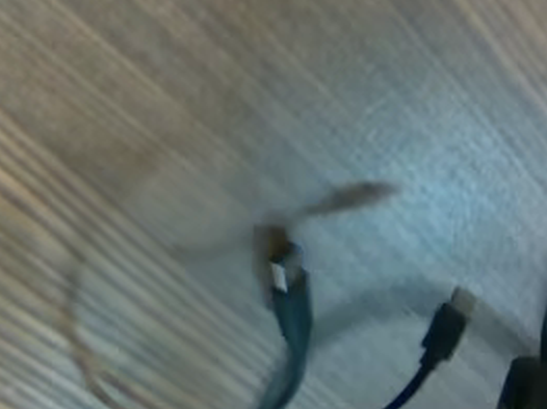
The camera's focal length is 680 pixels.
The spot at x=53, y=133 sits 19.9 centimetres from the camera.
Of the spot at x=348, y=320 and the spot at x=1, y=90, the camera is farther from the spot at x=348, y=320.
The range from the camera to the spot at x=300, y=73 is 20.6 centimetres.
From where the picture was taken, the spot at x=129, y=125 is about 20.3 centimetres away.
